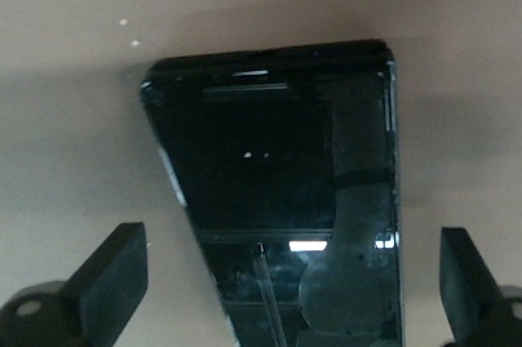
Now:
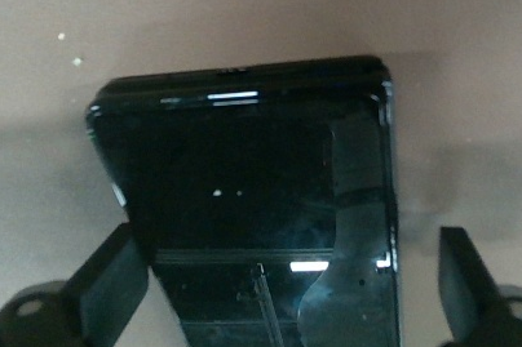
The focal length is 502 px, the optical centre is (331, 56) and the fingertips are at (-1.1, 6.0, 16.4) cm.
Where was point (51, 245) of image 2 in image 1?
[101, 202]
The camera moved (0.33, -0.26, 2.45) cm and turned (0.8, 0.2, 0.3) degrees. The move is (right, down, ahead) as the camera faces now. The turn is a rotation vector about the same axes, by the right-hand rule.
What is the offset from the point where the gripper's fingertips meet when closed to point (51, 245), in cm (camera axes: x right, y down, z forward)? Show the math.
Same point in image 1: (101, 202)
Lens distortion: small
Without the rotation = (101, 202) rotated by (-0.8, -0.2, -0.3) degrees = (99, 211)
Shift in x = 99 − 51 = 48 px
Pixels from centre = 99 − 331 = -232 px
Depth = (focal length × move right − pixels from centre × move ahead) / shift = (502 × 0.33 − (-232) × 2.45) / 48 = (165.66 − (-568.4)) / 48 = 734.06 / 48 = 15.3 cm
Right of the camera ≈ -8.7 cm
Down from the camera ≈ 5.9 cm
Offset = (right, down, depth) − fingertips = (-8.7, 5.9, 15.3) − (-1.1, 6.0, 16.4) = (-7.6, -0.1, -1.1) cm
Between the fingers? no
